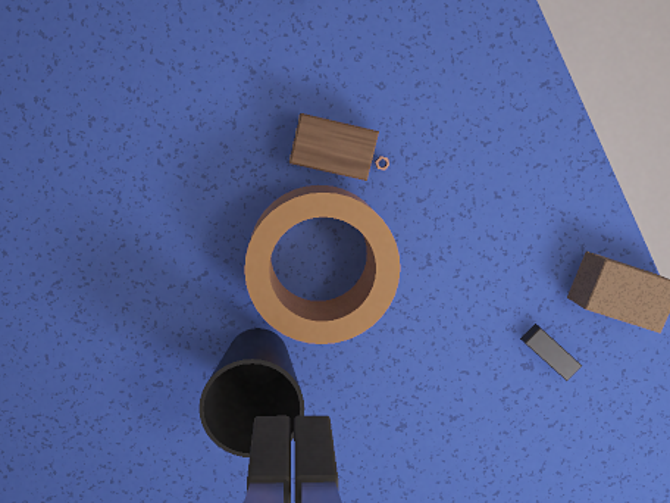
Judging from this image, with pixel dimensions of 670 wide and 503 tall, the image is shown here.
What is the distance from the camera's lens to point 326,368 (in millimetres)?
484

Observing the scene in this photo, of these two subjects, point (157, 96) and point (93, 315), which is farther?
point (93, 315)

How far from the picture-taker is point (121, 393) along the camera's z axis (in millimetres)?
475

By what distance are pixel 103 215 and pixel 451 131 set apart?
27.6cm

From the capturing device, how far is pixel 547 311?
1.604 ft

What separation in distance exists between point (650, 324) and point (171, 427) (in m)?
0.385

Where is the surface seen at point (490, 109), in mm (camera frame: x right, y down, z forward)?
(118, -109, 449)

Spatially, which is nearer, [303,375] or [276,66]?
[276,66]

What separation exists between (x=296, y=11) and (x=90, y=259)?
0.246 metres

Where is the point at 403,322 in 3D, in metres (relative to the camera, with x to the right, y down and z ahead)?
(0.054, 0.057, 0.481)

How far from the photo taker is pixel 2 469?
481 millimetres

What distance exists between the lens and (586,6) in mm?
1149

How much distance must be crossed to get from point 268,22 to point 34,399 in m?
0.351

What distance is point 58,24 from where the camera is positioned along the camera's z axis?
408 millimetres

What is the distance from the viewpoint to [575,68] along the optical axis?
1174 mm

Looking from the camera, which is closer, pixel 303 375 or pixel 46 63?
pixel 46 63

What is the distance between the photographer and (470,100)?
44.6cm

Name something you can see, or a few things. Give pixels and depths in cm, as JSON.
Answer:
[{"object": "box", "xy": [623, 291], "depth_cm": 45.7}, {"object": "cup", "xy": [249, 390], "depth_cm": 46.7}, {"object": "block", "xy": [334, 146], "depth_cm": 41.6}]
